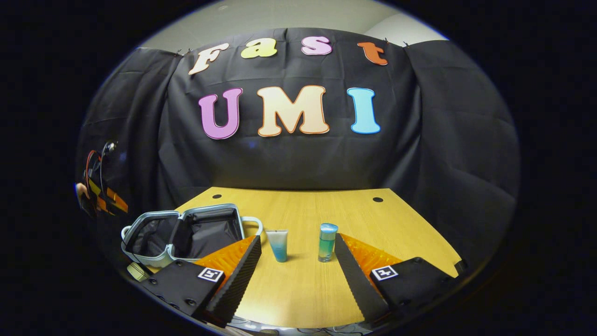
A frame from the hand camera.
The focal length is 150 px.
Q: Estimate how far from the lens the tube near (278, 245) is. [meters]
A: ~0.320m.
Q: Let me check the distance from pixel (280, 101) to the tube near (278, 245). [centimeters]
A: ~73.6cm.
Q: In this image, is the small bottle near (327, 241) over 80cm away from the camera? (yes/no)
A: No.
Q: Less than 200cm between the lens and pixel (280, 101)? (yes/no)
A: Yes.
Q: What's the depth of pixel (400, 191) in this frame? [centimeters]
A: ~82.5cm.
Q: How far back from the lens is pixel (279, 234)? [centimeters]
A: ~31.6cm.
